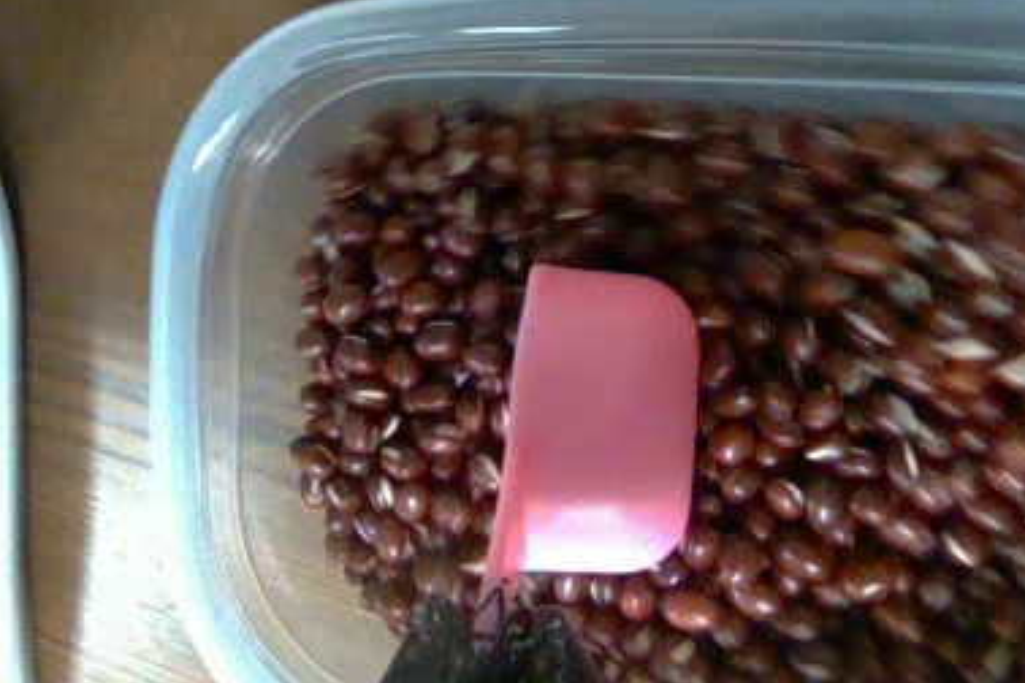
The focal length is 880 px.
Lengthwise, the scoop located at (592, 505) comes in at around 4 cm.
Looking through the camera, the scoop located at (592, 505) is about 12 cm away.
